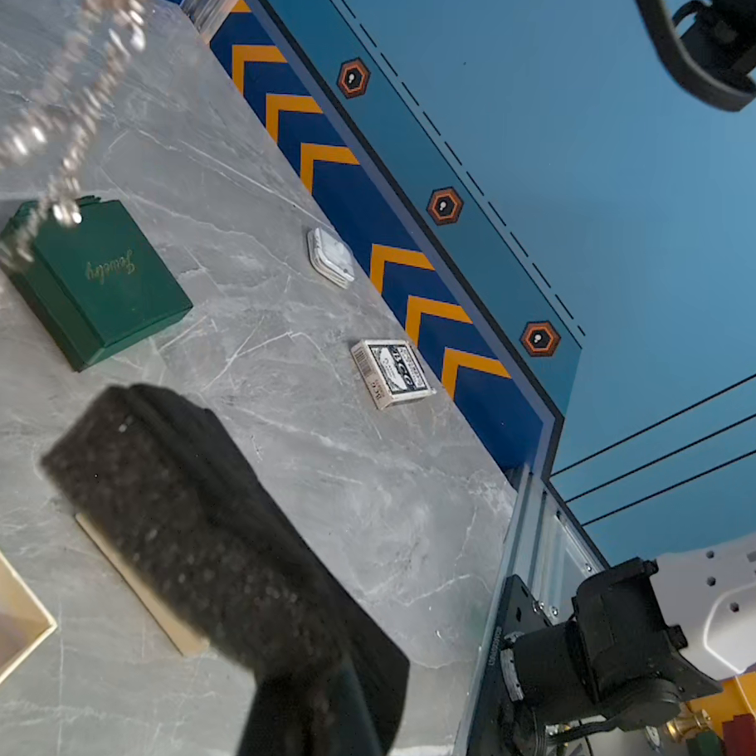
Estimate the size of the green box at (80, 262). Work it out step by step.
Actual size ≈ 8.2 cm
Opposite edges: (51, 220), (136, 341)
Apparent size = sqrt((136 - 51)^2 + (341 - 220)^2) = 148 px
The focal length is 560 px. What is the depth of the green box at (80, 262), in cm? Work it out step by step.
Distance from the camera = focal length * actual size / apparent size = 560 * 8.2 / 148 = 31.0 cm
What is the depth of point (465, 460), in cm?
62.2
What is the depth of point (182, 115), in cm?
57.3
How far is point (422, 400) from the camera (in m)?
0.62
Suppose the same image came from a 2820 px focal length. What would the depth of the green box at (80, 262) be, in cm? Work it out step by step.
Distance from the camera = focal length * actual size / apparent size = 2820 * 8.2 / 148 = 156.2 cm
